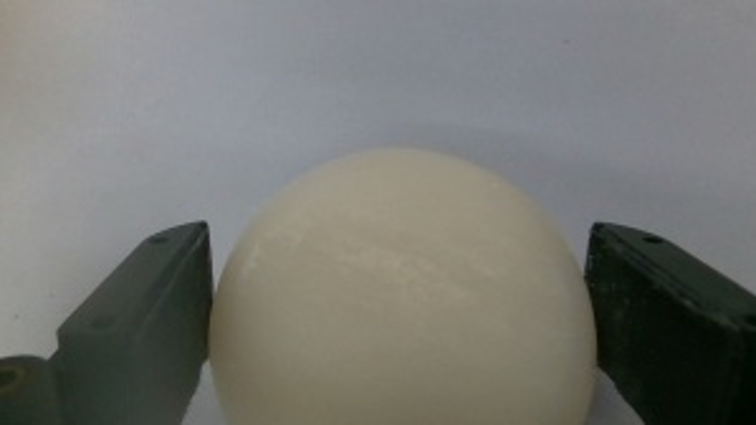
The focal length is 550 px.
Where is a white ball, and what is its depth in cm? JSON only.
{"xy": [403, 322], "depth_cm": 7.8}
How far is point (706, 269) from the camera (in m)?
0.08
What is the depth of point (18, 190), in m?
0.15
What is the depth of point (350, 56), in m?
0.15
